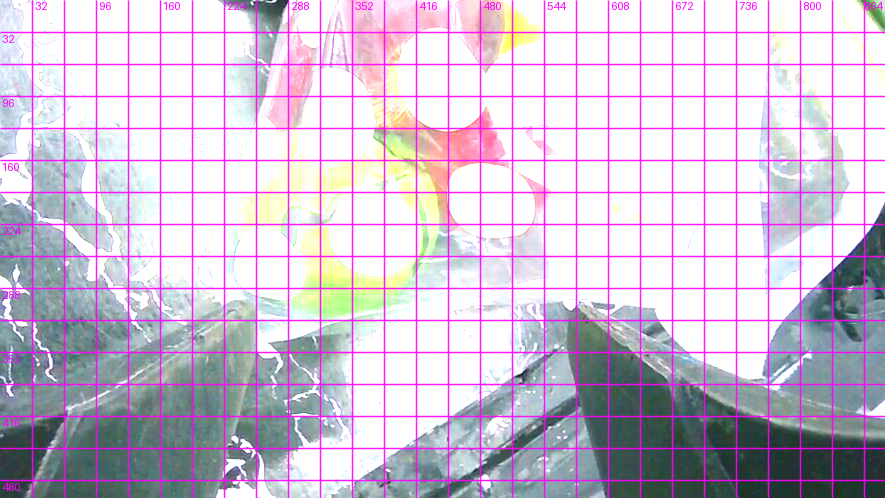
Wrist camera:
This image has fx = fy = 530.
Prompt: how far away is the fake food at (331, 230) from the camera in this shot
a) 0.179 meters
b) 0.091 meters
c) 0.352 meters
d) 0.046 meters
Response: a) 0.179 meters

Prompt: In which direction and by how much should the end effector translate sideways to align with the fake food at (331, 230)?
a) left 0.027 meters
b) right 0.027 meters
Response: a) left 0.027 meters

